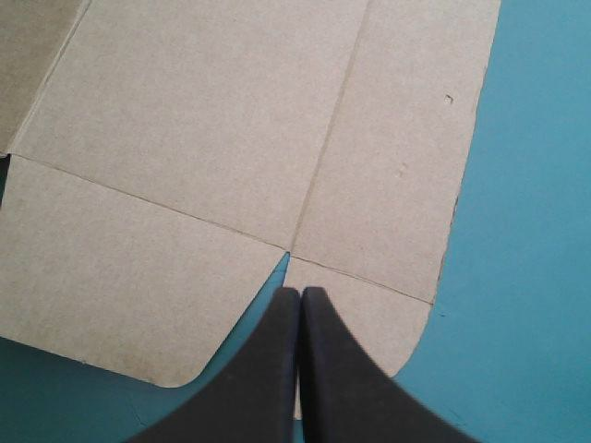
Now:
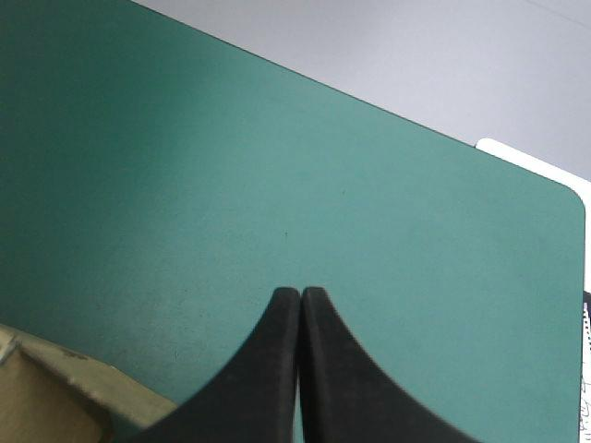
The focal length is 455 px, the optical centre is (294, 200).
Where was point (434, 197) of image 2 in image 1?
out of view
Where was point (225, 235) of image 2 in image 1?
out of view
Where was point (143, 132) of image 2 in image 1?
out of view
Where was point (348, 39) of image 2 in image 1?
out of view
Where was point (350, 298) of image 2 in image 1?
out of view
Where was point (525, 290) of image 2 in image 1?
out of view
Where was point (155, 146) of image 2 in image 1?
out of view
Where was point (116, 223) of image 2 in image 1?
out of view
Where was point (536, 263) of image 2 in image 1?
out of view
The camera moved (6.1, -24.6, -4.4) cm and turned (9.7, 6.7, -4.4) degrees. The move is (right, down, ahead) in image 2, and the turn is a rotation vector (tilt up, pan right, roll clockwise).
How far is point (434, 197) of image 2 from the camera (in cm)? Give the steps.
Match in image 1: out of view, so can't triangulate
Depth by eye ≈ 55.8 cm
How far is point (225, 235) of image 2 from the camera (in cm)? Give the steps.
Match in image 1: out of view, so can't triangulate
Depth by eye ≈ 48.2 cm
